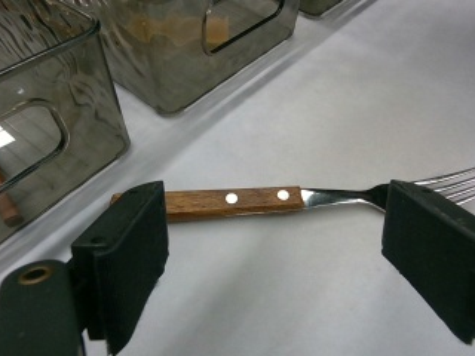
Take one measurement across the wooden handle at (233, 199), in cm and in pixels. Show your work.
Actual size ≈ 1.4 cm
Opposite edges: (233, 188), (235, 215)
Apparent size = √((235 - 233)² + (215 - 188)²) = 27 px
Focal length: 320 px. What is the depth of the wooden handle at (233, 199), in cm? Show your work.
Depth = focal length × actual size / apparent size = 320 × 1.4 / 27 = 16.6 cm
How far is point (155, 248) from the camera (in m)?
0.086
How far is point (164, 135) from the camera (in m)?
0.202
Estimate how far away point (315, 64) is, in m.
0.260
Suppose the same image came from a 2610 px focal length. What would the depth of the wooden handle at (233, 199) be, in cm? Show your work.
Depth = focal length × actual size / apparent size = 2610 × 1.4 / 27 = 135.3 cm
